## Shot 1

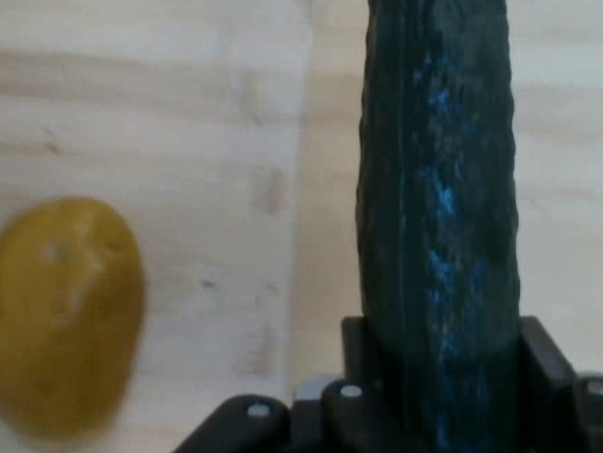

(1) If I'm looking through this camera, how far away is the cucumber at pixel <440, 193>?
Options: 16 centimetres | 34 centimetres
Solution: 16 centimetres
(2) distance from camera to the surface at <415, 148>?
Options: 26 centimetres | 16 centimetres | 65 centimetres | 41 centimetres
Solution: 16 centimetres
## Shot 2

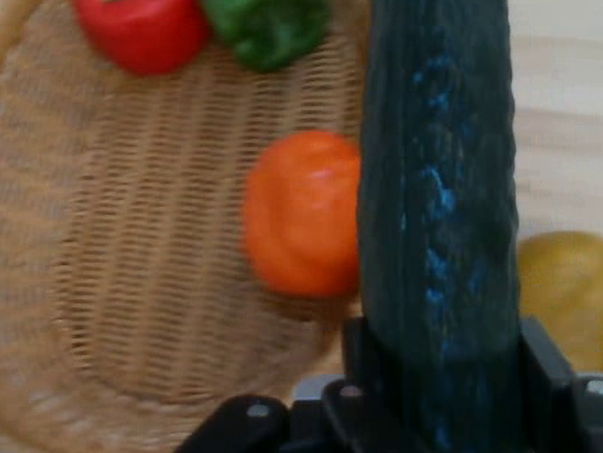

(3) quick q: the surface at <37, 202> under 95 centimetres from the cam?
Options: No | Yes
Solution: Yes
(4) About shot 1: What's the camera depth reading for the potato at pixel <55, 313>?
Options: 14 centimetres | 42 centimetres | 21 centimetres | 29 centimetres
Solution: 29 centimetres
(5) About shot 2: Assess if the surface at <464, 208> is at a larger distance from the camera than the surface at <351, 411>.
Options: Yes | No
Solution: Yes
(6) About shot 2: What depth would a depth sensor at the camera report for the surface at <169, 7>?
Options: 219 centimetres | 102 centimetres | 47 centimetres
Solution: 47 centimetres
